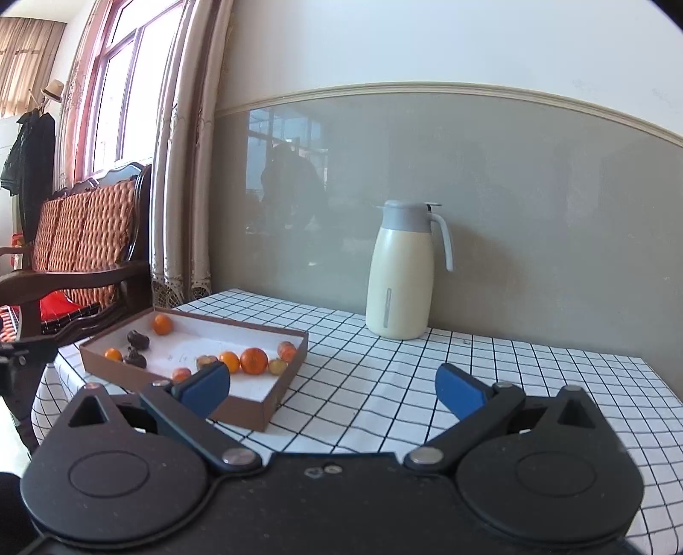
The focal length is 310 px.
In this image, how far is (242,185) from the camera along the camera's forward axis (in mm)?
871

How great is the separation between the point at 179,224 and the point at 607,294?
1.14 m

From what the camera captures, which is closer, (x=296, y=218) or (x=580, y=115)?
(x=580, y=115)

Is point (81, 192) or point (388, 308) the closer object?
point (388, 308)

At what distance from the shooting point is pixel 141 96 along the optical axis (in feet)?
3.87

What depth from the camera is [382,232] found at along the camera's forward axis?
0.62 m

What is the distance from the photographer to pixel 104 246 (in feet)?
3.11

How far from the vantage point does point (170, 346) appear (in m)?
0.52

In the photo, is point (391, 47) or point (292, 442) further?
point (391, 47)

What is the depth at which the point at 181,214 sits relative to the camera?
2.739ft

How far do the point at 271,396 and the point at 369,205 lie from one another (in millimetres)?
522

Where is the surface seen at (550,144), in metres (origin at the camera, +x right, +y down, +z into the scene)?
(0.477, -0.322, 0.528)

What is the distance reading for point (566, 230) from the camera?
21.80 inches

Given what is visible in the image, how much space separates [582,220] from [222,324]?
78.3 cm

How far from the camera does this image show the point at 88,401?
67 millimetres

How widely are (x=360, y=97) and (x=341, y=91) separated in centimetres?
5.6

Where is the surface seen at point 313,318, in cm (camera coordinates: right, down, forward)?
(-4.7, 6.4, 72.8)

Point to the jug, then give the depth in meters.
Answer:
(401, 278), 0.599 meters
